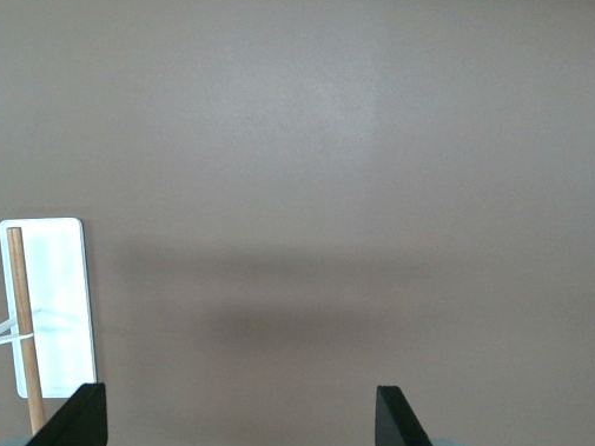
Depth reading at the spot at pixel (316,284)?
Approximately 56.8 centimeters.
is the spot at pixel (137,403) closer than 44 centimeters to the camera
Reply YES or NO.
NO.
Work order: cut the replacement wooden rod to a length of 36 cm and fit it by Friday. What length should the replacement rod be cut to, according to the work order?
36 cm
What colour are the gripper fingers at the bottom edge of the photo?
The gripper fingers are black.
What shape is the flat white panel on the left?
A rectangle with rounded corners
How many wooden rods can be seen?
One wooden rod
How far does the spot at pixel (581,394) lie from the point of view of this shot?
58.6 centimeters or so.
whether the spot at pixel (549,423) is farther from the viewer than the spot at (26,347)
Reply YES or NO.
YES.
